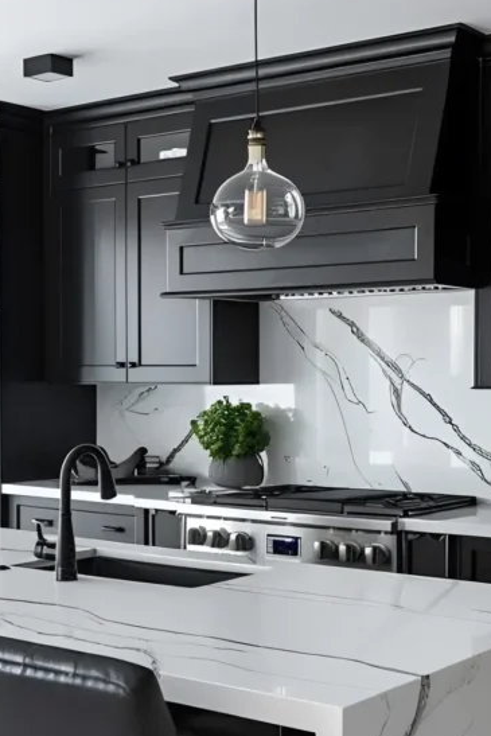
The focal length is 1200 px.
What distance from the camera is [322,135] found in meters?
4.59

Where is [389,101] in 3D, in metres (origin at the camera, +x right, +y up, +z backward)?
(0.52, 0.96, -4.42)

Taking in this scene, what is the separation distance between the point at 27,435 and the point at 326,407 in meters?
1.47

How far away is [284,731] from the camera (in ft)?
7.19

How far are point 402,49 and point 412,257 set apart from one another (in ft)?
2.49

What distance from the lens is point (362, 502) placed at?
172 inches

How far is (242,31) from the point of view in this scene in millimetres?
4320

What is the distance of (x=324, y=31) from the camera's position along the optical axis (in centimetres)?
431

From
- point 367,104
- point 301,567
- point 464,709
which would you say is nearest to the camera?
point 464,709

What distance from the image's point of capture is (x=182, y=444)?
5672mm

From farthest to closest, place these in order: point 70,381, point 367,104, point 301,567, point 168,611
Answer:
point 70,381 → point 367,104 → point 301,567 → point 168,611

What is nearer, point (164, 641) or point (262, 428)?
point (164, 641)

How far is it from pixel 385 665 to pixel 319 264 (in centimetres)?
263

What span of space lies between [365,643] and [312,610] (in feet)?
1.14

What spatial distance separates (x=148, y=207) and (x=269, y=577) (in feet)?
8.93

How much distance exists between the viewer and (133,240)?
5.41 m

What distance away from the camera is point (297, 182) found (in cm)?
462

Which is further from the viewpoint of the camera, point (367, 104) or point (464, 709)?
point (367, 104)

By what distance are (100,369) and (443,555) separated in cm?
208

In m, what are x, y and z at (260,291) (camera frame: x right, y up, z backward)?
(0.06, 0.30, -4.74)

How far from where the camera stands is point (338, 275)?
4463mm

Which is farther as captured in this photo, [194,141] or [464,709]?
[194,141]

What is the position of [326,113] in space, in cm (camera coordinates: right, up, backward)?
(30, 95, -459)
